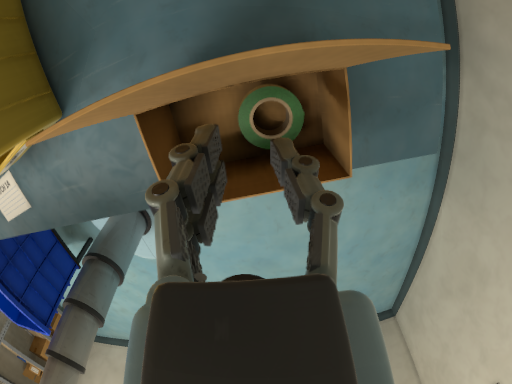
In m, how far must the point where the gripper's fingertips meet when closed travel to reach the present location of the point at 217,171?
0.019

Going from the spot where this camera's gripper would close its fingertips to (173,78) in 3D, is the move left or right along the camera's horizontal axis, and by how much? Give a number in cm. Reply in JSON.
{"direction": "left", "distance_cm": 1.6}

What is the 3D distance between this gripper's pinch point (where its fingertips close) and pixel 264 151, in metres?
0.112

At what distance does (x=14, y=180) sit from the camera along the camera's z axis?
24.6cm

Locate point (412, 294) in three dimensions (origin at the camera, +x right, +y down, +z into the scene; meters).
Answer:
(1.344, 0.880, 1.598)

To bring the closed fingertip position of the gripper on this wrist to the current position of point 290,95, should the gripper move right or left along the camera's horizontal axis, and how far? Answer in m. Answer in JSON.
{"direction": "right", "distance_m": 0.037}

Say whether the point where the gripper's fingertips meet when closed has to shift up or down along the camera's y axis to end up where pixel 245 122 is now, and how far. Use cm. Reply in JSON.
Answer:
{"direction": "up", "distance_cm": 4.5}

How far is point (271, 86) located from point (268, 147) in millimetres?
60

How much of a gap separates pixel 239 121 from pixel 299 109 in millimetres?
58

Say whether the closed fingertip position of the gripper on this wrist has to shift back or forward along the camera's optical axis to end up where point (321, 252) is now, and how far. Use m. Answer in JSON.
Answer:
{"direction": "back", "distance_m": 0.062}

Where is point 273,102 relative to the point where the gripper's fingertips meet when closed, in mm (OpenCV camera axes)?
(23, -69, 80)

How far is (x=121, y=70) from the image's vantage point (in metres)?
0.196

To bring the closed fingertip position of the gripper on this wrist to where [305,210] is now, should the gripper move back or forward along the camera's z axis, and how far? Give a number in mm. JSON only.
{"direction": "back", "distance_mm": 34}

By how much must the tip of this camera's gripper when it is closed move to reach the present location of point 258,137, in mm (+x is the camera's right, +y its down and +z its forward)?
(8, -32, 80)

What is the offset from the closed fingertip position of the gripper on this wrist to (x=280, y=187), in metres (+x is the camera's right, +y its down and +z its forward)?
(0.025, 0.016, 0.048)

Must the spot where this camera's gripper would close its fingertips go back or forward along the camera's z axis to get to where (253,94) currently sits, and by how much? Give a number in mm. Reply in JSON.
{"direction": "forward", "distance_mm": 58}

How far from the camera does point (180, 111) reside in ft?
0.736

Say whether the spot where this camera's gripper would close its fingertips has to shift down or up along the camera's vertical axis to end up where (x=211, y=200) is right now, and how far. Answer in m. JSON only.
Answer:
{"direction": "down", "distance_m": 0.025}

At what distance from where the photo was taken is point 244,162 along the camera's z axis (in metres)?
0.247

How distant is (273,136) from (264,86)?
49mm
